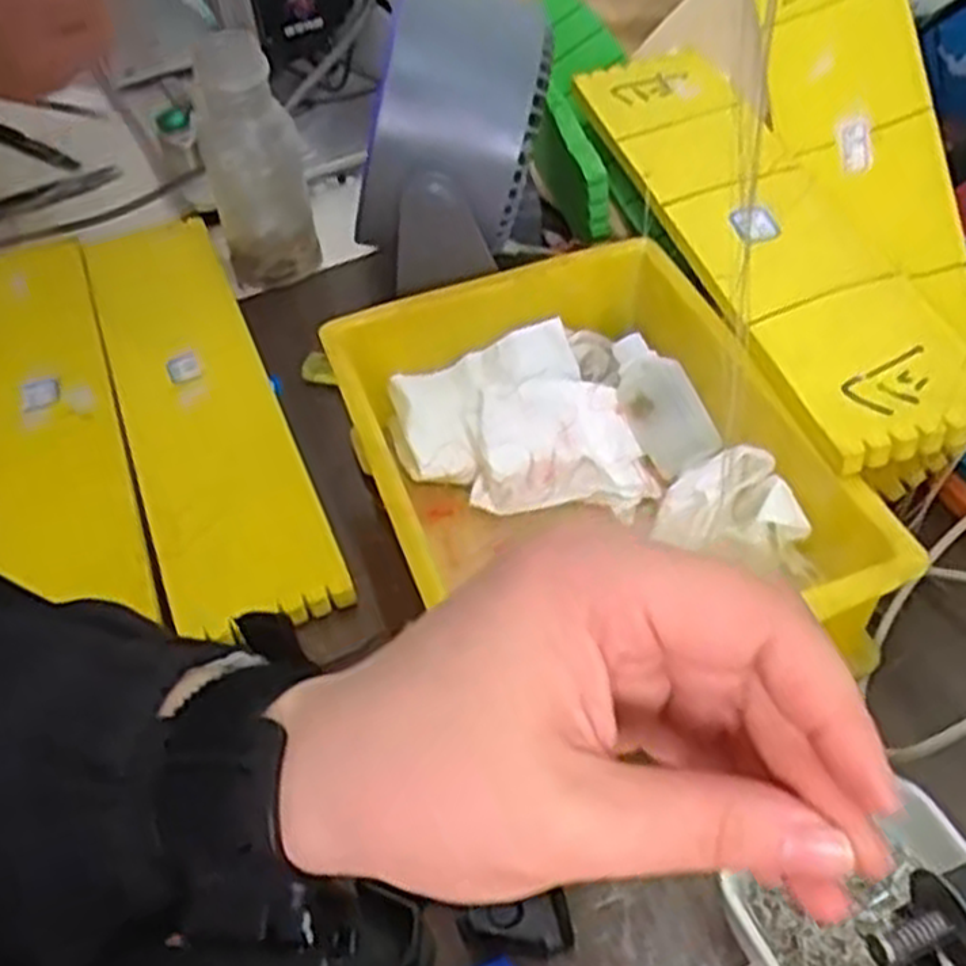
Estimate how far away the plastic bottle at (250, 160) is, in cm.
63.5
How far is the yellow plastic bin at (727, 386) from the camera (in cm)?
46.4
